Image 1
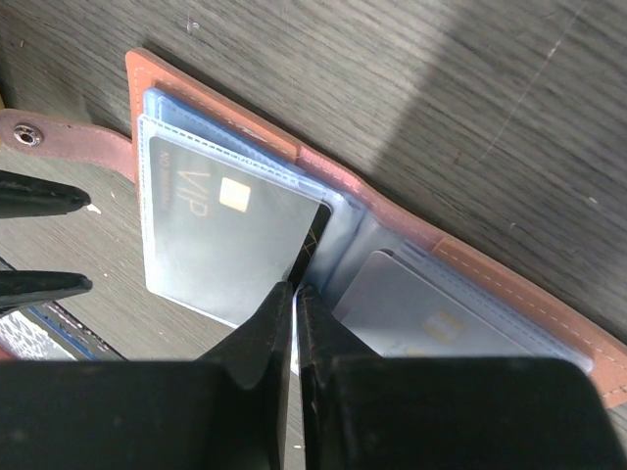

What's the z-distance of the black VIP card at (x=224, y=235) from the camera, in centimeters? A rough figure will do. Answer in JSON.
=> {"estimate_cm": 13}
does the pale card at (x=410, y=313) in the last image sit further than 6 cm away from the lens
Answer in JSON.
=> {"estimate": true}
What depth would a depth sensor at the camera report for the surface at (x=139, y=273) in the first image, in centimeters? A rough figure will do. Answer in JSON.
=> {"estimate_cm": 23}
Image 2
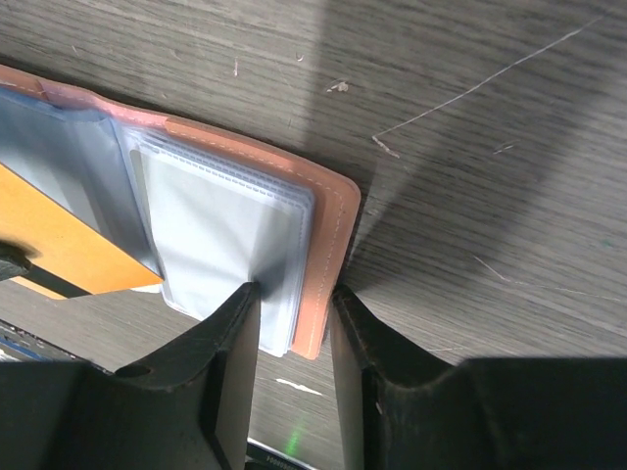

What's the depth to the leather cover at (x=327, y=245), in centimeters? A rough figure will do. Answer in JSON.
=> {"estimate_cm": 12}
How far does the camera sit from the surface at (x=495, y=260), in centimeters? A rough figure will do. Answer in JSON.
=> {"estimate_cm": 12}
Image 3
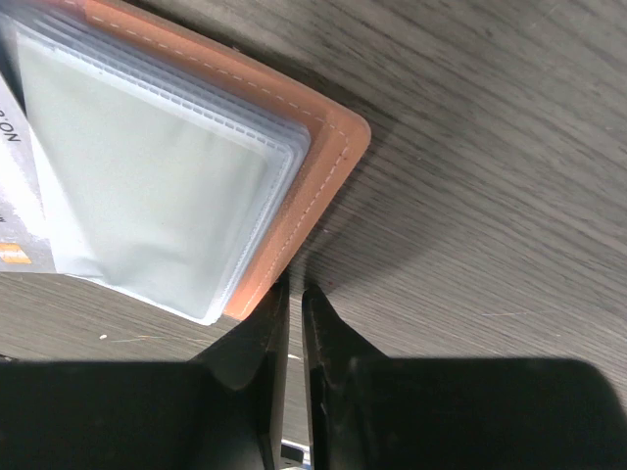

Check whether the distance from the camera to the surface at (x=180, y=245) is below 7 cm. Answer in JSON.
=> {"estimate": false}
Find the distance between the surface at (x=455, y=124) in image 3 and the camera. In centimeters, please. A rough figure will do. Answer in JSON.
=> {"estimate_cm": 9}
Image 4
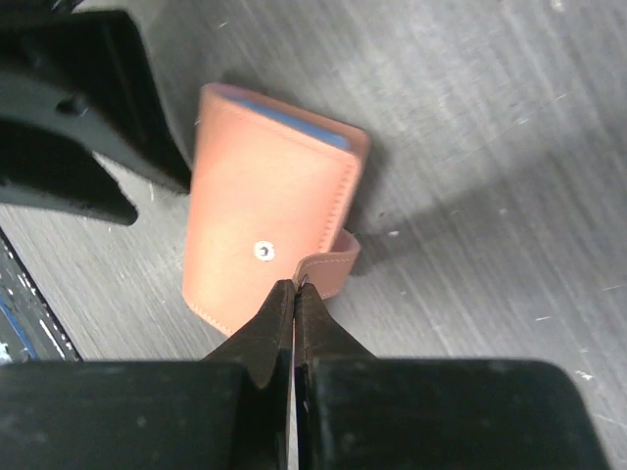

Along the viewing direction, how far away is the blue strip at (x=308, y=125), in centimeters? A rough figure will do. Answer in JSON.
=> {"estimate_cm": 16}
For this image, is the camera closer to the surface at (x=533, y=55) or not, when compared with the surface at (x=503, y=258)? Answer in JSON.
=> {"estimate": true}
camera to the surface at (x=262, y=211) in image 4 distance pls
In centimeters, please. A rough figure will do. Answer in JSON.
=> {"estimate_cm": 17}
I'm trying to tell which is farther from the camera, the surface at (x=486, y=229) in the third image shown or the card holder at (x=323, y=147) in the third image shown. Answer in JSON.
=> {"estimate": "surface at (x=486, y=229) in the third image shown"}
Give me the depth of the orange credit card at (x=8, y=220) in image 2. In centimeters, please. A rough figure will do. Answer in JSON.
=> {"estimate_cm": 13}
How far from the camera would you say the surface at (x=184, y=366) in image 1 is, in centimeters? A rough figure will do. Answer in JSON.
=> {"estimate_cm": 3}
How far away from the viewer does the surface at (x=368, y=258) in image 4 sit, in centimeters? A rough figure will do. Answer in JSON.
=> {"estimate_cm": 18}
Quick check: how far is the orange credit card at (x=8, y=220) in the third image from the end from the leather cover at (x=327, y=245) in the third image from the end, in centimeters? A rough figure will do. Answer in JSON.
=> {"estimate_cm": 10}
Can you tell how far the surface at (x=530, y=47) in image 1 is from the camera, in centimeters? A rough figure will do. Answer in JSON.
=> {"estimate_cm": 7}
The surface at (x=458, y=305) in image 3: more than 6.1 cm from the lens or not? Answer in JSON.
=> {"estimate": true}
